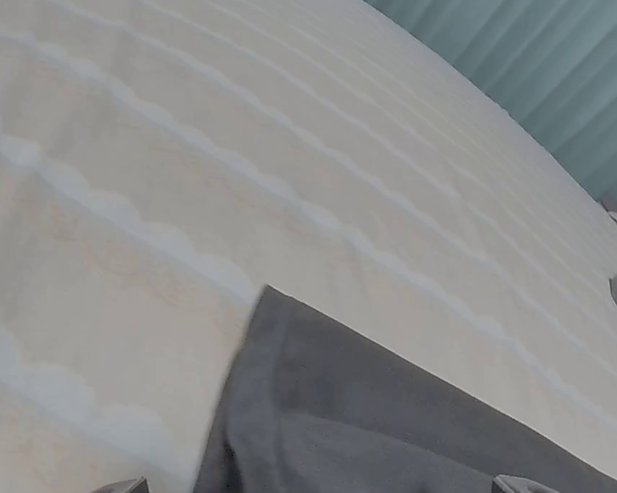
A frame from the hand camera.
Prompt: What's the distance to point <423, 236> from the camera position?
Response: The camera is 269 mm from point <423, 236>.

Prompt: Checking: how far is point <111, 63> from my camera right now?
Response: 219 mm.

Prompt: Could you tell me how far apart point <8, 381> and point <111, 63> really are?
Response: roughly 206 mm

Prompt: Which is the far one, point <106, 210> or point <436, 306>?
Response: My answer is point <436, 306>.

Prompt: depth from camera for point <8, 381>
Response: That's 92 mm.

